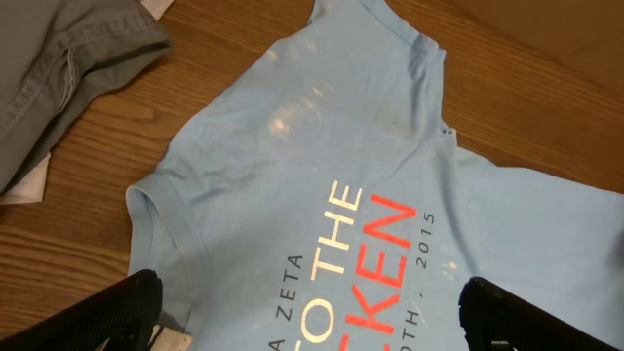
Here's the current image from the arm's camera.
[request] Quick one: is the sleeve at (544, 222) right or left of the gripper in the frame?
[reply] Right.
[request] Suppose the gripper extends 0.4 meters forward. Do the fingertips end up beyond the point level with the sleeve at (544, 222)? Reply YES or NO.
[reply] YES.
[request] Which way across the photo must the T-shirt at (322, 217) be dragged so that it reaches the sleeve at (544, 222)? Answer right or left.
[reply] Right.
